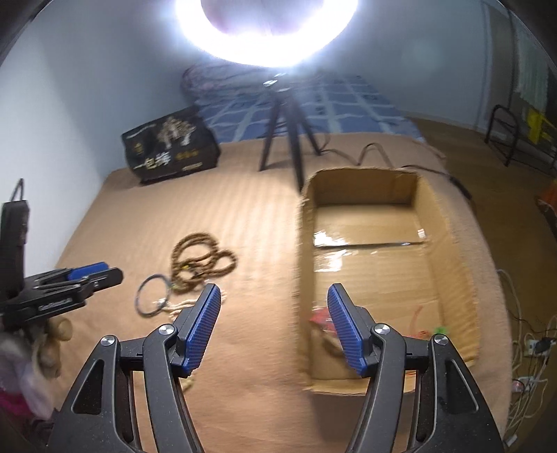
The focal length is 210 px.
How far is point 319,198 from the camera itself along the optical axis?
12.07 inches

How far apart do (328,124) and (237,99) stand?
59.4 centimetres

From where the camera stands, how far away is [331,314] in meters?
0.105

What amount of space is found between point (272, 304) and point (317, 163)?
28.9 centimetres

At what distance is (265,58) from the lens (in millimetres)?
234

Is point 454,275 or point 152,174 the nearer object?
point 454,275

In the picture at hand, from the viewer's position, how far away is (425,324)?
6.83 inches

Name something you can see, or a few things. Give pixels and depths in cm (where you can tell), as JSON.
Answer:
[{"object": "cardboard box", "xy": [452, 244], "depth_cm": 17.6}, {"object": "ring light", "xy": [264, 31]}]

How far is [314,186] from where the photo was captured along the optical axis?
0.286 m

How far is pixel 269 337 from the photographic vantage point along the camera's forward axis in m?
0.211

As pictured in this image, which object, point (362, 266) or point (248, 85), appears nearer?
point (362, 266)

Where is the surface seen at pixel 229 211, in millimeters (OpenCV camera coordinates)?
(-75, -34, 354)

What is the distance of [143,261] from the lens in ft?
1.034

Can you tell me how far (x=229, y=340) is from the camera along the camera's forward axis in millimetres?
215

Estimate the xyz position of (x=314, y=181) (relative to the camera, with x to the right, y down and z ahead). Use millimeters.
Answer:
(54, -68, 281)

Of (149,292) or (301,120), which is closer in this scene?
(149,292)

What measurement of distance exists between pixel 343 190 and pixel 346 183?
0.039ft

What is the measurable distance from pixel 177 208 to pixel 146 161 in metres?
0.178
